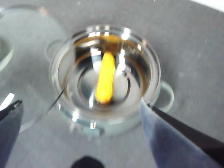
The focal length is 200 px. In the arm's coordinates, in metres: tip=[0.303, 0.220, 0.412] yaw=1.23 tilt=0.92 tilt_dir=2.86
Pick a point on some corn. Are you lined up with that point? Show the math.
Corn: at (105, 78)
Spot straight below the gripper: (95, 164)
Error right in the image ≈ 0.027 m
Error up in the image ≈ 0.173 m
Image right, in the arm's axes = (cos(yaw), sin(yaw)) = (cos(1.23), sin(1.23)) = (0.334, 0.942)
Image up, in the arm's axes = (-sin(yaw), cos(yaw)) = (-0.942, 0.334)
Move = error right × image right + error up × image up = 0.027 × (0.334, 0.942) + 0.173 × (-0.942, 0.334) = (-0.154, 0.083) m
Target = tip + move = (0.303, 0.220) + (-0.154, 0.083) = (0.149, 0.303) m
Length of the move = √((-0.154)² + 0.083²) = 0.175 m
Lined up (within 0.02 m)? 0.175 ≥ 0.02, so no
